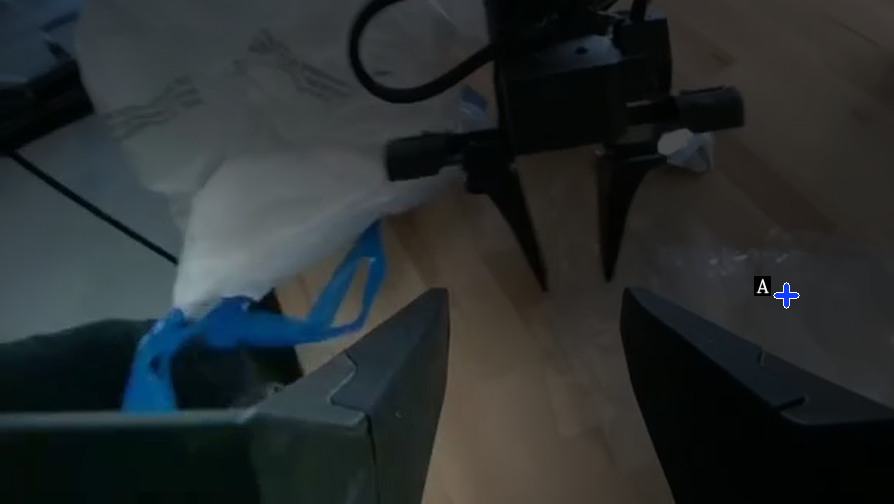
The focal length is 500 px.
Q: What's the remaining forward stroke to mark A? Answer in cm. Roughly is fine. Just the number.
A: 18
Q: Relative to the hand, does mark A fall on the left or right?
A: right
